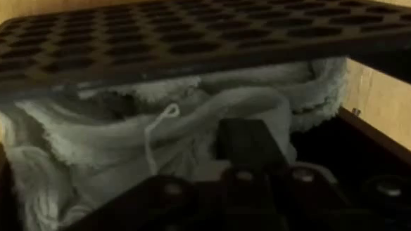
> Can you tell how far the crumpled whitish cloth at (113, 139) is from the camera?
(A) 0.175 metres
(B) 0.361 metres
(A)
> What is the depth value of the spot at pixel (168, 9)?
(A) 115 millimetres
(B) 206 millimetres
(B)
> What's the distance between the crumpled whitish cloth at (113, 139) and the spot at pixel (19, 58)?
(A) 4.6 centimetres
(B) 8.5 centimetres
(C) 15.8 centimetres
(A)
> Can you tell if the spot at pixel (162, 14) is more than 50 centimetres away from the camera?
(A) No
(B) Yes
(A)
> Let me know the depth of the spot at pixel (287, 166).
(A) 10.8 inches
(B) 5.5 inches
(B)
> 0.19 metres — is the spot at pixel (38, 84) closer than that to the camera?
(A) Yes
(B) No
(A)
